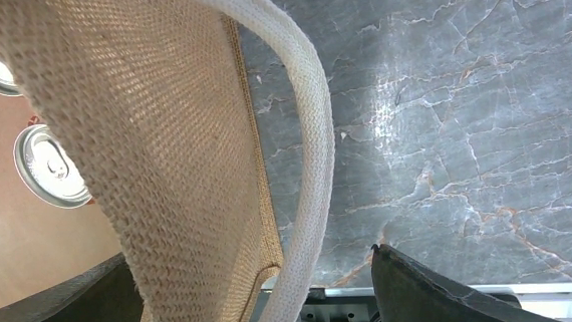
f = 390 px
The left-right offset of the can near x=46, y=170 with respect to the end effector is 5.0 in to the left.
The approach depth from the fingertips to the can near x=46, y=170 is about 3.4 in.
